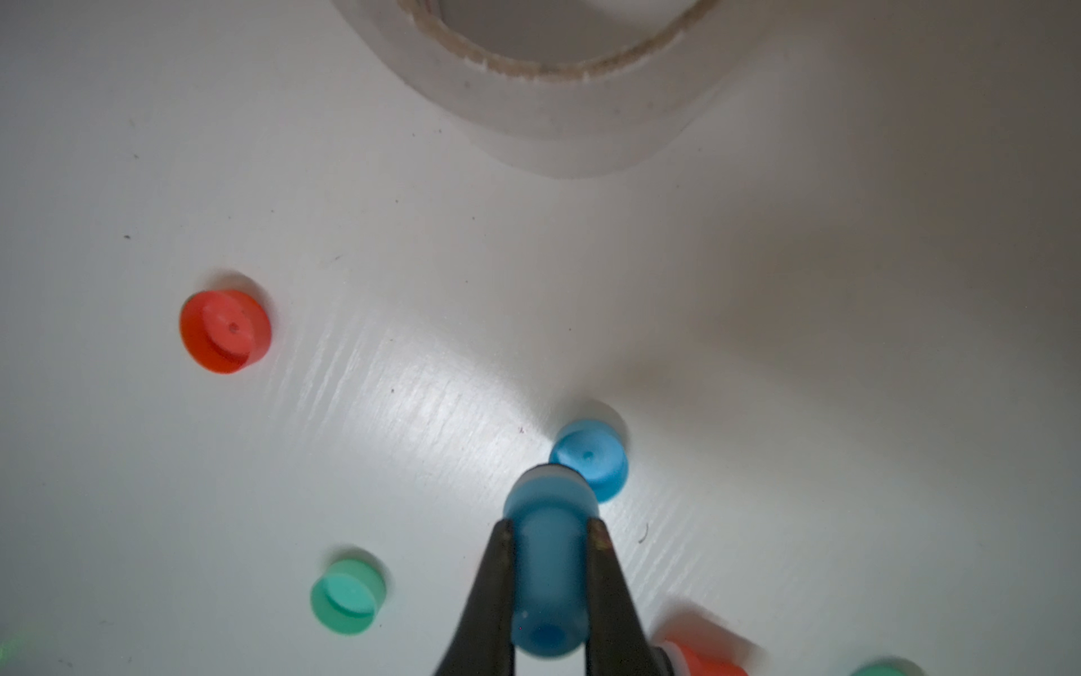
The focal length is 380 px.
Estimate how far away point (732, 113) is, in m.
0.112
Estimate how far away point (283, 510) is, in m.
0.147
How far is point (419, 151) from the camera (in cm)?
11.8
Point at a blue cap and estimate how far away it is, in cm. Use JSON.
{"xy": [587, 449], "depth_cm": 13.0}
